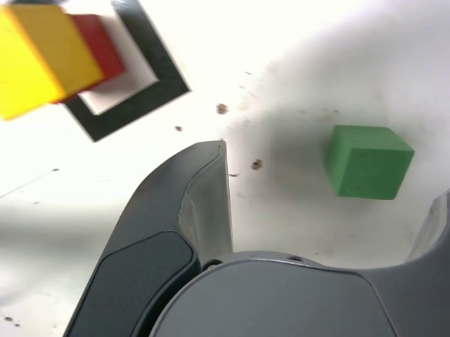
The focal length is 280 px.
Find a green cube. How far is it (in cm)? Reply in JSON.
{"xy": [368, 160], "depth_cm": 17.8}
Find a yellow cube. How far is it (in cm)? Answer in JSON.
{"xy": [42, 55], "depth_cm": 12.3}
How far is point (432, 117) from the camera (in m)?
0.199
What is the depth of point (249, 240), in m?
0.276
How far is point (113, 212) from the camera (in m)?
0.272
